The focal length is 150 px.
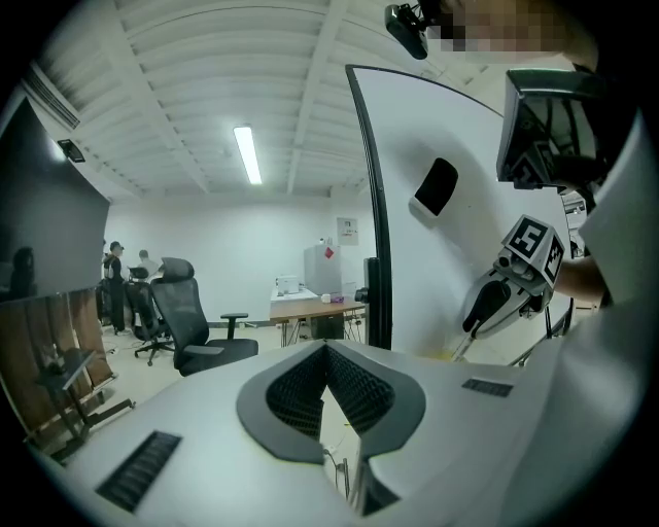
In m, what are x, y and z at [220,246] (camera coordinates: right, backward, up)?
(-2.094, -2.717, 0.295)

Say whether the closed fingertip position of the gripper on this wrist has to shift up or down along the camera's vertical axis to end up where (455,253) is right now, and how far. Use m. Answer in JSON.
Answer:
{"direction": "up", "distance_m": 0.068}

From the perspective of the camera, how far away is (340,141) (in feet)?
6.543

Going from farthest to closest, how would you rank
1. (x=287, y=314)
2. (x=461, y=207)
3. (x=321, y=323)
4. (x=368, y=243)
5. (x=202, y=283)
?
(x=368, y=243) → (x=202, y=283) → (x=321, y=323) → (x=287, y=314) → (x=461, y=207)

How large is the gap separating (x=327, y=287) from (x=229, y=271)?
194.0 cm

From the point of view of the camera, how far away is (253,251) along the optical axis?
9.549 feet

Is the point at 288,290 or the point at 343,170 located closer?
the point at 288,290

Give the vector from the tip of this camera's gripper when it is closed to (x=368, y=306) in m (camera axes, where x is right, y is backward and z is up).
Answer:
(0.054, -0.118, -0.015)

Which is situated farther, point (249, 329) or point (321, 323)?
point (249, 329)

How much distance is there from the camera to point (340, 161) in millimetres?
2496

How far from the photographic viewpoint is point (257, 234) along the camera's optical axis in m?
2.956

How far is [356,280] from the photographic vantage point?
339.0 cm

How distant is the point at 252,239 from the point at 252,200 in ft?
2.780

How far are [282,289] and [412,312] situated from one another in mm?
2128

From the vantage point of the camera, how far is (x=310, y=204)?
332.7 centimetres

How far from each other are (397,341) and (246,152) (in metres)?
2.230

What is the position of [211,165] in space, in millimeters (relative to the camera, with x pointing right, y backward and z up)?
(-2046, -2120, 1708)

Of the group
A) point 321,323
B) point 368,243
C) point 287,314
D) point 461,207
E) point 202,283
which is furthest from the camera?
point 368,243

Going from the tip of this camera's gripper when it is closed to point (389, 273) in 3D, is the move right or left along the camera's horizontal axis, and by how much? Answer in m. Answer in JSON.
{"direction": "right", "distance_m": 0.090}

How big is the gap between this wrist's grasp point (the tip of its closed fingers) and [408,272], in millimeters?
182

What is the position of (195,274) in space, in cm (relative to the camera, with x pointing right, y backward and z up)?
(-259.5, -252.0, -25.2)

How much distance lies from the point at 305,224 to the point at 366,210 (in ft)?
4.952

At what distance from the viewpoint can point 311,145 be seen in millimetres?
2065

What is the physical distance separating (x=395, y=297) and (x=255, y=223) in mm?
3238

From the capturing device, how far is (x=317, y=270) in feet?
8.786

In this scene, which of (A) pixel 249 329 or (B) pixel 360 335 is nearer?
(B) pixel 360 335

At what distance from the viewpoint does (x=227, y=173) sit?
2.458 meters
